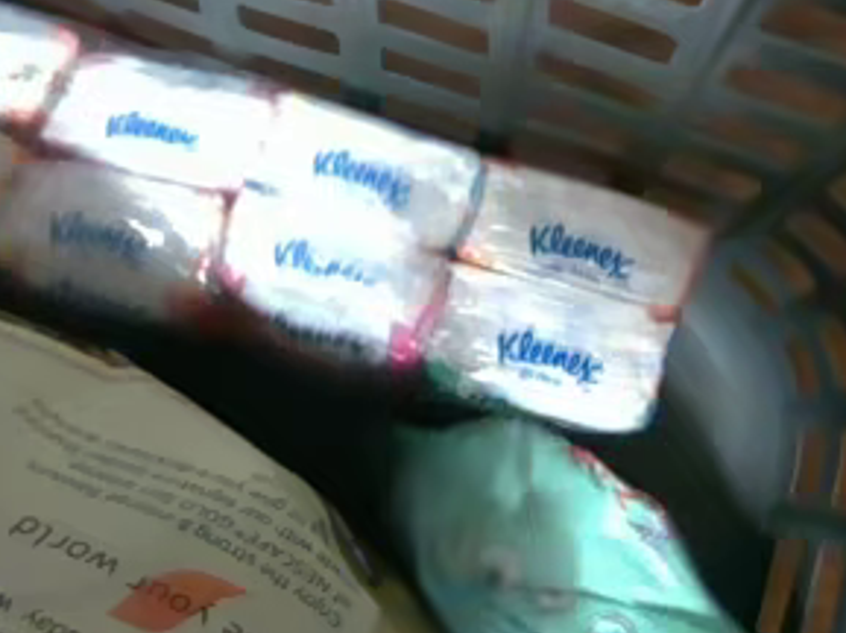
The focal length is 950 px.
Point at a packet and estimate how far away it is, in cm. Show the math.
Location: (548, 350)
Opposite edges: (437, 323), (659, 378)
Size in pixels = √((659 - 437)² + (378 - 323)²) = 229 px
True size ≈ 5.1 cm
Depth = focal length × true size / size in pixels = 950 × 5.1 / 229 = 21.2 cm
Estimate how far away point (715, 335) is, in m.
0.261
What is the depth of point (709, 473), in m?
0.260
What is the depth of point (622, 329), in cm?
21.3
